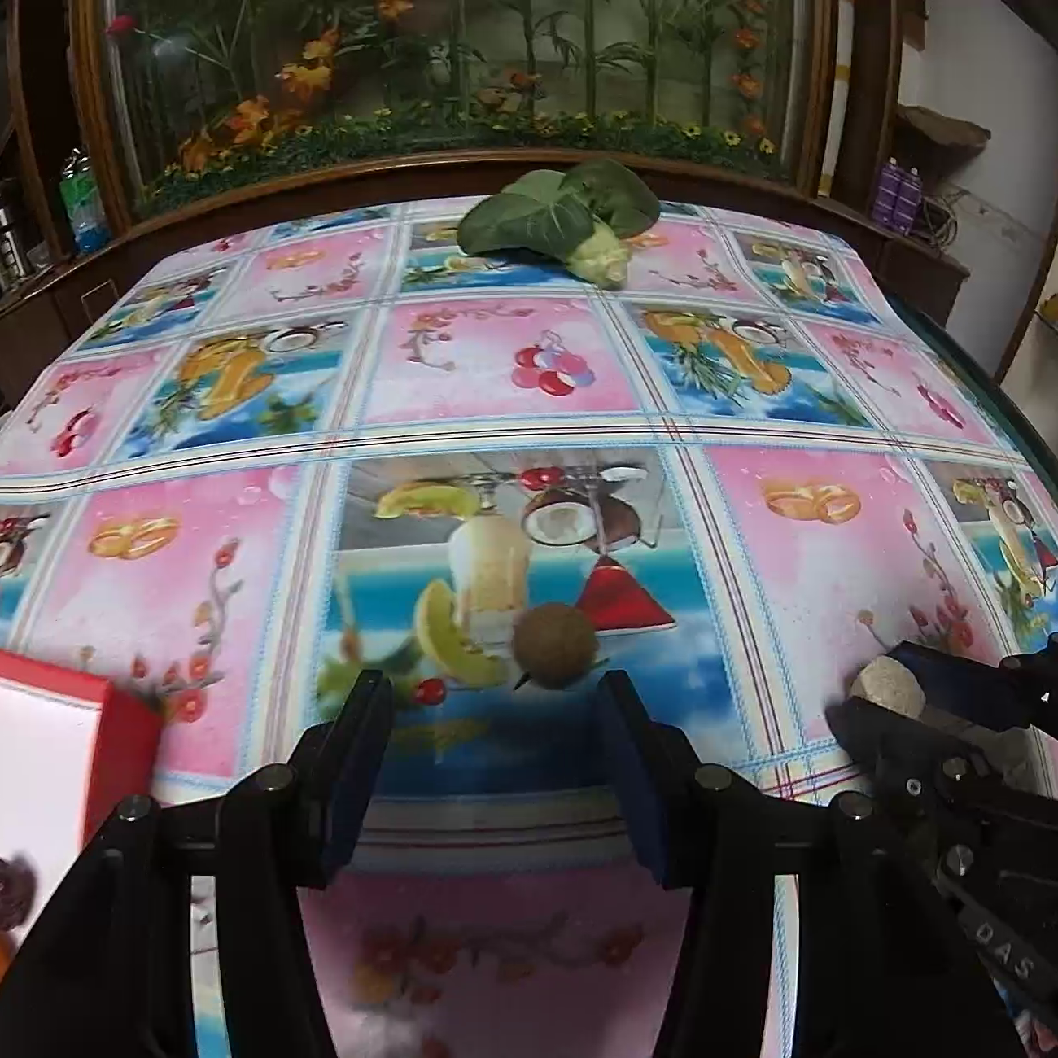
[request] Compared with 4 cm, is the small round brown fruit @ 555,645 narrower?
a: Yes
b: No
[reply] a
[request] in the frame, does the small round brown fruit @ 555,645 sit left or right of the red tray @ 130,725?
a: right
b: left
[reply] a
